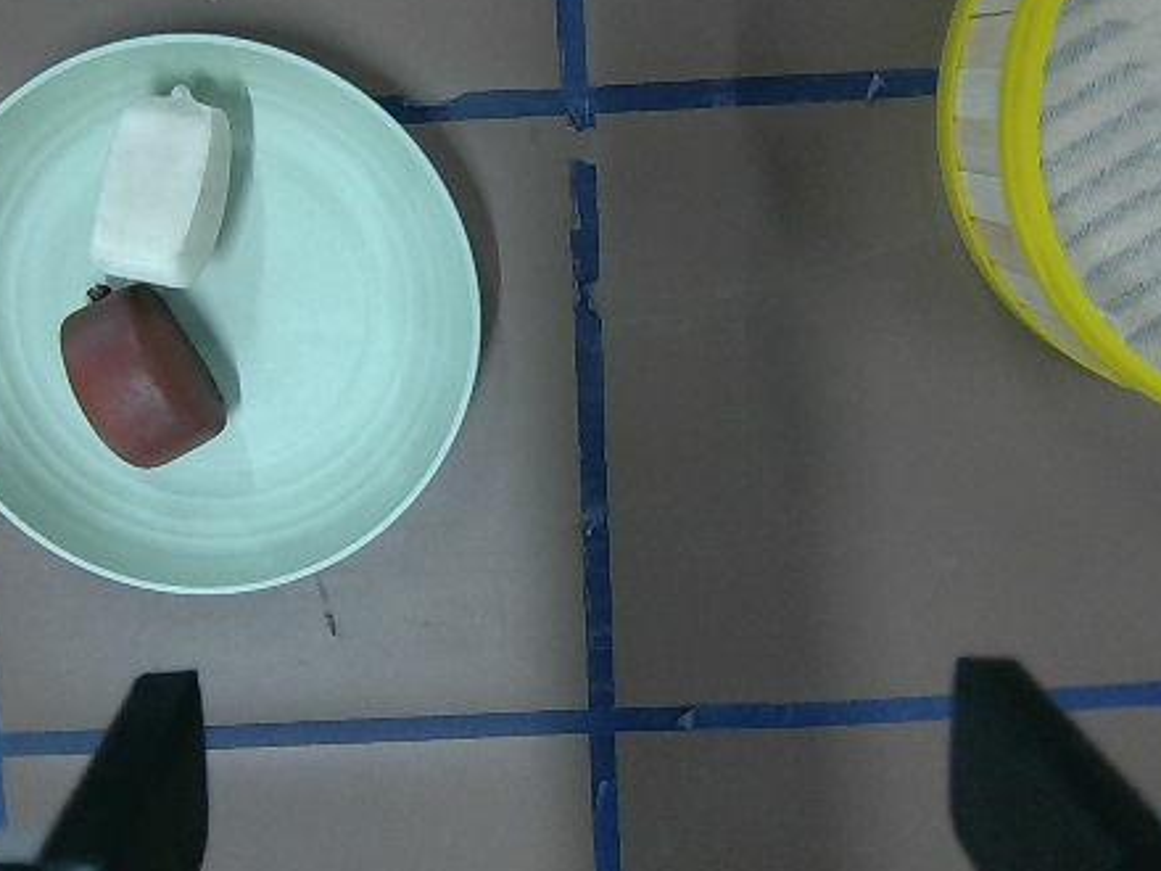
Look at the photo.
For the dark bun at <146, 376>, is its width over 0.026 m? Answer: Yep.
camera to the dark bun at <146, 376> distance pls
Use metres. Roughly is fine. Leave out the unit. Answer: 0.42
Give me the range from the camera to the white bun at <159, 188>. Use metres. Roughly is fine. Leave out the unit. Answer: 0.41
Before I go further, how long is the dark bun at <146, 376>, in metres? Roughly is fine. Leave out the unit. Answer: 0.06
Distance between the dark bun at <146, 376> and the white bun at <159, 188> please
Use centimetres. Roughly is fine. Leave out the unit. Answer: 6
